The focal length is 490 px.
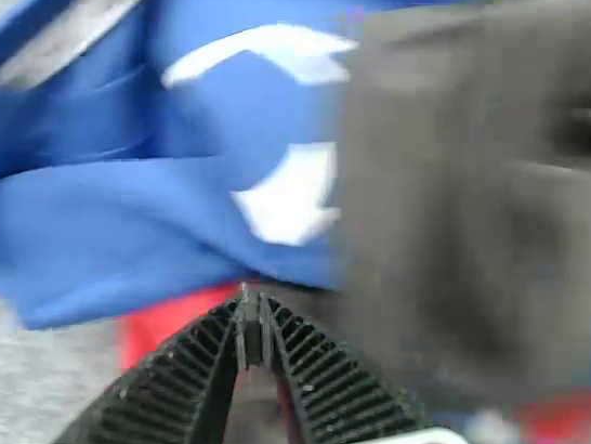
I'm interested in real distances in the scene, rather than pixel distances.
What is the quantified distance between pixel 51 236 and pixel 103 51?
76 mm

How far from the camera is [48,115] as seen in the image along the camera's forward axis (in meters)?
0.198

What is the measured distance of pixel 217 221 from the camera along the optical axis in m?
0.171

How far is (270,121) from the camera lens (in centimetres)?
16.4

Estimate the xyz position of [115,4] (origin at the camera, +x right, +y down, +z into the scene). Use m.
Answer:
(-0.070, -0.084, 0.192)

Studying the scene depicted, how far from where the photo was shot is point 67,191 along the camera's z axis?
0.182 m

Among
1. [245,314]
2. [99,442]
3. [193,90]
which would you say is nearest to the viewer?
[99,442]

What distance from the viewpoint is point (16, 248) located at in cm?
19.1

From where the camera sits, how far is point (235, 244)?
170mm

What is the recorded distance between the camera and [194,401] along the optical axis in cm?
9.2

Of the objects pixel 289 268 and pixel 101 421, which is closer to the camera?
pixel 101 421

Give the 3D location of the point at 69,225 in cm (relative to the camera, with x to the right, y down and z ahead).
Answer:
(-8.5, 0.1, 18.5)

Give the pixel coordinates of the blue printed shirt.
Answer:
(132, 197)

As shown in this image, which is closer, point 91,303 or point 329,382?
point 329,382

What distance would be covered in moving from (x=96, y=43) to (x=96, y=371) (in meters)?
0.133

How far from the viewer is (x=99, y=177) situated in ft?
0.588

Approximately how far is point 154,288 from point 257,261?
0.042 metres
